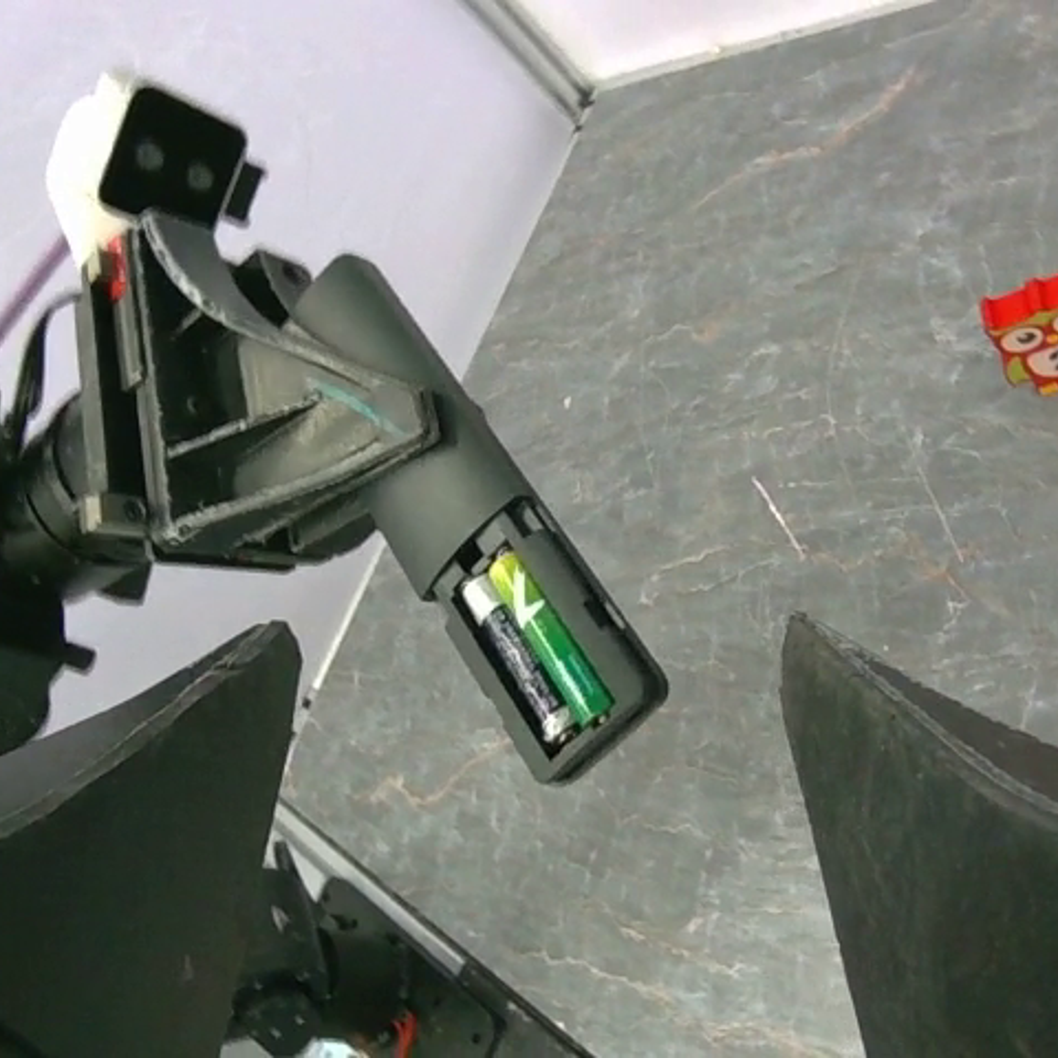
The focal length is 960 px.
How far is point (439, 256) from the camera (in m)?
0.907
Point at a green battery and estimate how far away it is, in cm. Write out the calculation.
Location: (545, 633)
Edge pixels: (496, 559), (599, 718)
Apparent size = sqrt((599 - 496)^2 + (718 - 559)^2) = 189 px
Real size ≈ 4.3 cm
Distance from the camera = focal length * real size / apparent size = 960 * 4.3 / 189 = 21.8 cm
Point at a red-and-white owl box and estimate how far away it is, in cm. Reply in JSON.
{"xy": [1052, 320], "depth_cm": 43.4}
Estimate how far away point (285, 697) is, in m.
0.143
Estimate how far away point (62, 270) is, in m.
0.700
